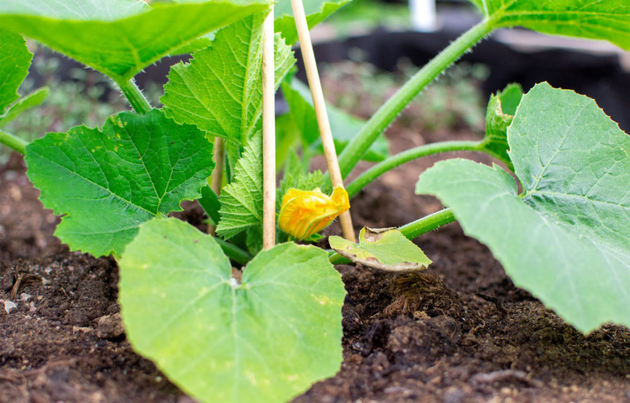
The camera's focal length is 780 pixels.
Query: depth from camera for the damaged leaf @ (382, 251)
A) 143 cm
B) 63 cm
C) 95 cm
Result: B
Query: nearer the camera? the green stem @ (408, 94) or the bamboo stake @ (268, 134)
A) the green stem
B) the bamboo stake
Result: B
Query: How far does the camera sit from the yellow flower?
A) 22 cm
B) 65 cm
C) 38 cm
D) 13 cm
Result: B
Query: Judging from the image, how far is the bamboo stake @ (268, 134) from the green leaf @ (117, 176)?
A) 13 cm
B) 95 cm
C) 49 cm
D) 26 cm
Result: A
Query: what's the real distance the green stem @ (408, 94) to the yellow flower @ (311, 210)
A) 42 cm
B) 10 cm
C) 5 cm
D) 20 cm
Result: D
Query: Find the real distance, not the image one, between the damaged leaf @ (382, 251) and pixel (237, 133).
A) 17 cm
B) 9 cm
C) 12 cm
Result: A
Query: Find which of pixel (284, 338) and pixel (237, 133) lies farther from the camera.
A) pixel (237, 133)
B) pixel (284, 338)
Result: A
